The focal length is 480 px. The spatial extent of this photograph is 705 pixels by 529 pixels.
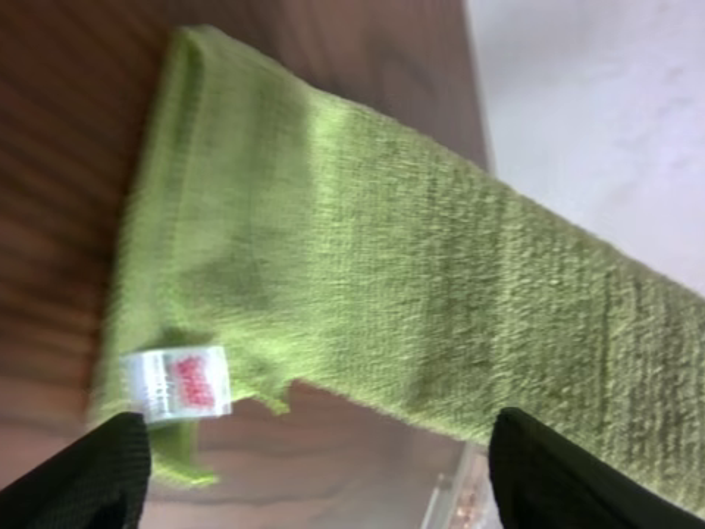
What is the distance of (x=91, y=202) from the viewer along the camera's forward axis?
0.116 meters

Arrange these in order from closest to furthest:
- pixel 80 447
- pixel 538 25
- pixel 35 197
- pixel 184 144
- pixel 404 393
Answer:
pixel 80 447, pixel 35 197, pixel 184 144, pixel 404 393, pixel 538 25

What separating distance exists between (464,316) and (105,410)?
11.3 cm

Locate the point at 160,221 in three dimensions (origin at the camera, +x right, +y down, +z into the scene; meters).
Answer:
(-0.054, -0.012, 0.130)

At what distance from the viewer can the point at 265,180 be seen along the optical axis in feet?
0.483

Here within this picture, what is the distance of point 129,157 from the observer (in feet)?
0.403

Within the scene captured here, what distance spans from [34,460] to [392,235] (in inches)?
4.80

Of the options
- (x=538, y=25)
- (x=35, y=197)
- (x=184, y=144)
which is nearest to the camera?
(x=35, y=197)

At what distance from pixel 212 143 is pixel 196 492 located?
143 millimetres

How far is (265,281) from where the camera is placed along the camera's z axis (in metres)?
0.149

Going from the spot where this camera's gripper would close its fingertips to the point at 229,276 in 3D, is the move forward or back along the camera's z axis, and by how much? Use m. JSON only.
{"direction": "forward", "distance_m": 0.049}

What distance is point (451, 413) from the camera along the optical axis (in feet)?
0.497

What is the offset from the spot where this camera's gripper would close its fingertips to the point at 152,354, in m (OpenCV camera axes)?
(-0.049, -0.008, 0.039)

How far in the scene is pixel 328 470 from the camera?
1.055ft

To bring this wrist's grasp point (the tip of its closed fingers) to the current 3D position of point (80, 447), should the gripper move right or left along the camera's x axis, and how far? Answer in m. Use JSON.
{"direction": "left", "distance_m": 0.034}

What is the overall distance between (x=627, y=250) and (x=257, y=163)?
67.1 centimetres

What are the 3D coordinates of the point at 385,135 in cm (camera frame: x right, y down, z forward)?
(1.1, -4.3, 16.0)

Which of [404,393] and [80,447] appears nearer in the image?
[80,447]

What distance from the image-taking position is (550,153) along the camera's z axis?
0.511 m

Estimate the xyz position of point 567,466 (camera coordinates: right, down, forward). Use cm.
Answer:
(3.0, 2.9, 7.0)

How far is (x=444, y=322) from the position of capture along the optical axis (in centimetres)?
15.4

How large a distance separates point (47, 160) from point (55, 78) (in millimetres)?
18

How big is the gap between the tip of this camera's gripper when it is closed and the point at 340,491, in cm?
29.4

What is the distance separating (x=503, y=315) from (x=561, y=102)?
13.65 inches

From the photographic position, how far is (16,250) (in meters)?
0.102

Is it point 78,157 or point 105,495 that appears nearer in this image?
point 105,495

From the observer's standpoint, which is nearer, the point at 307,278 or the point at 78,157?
the point at 78,157
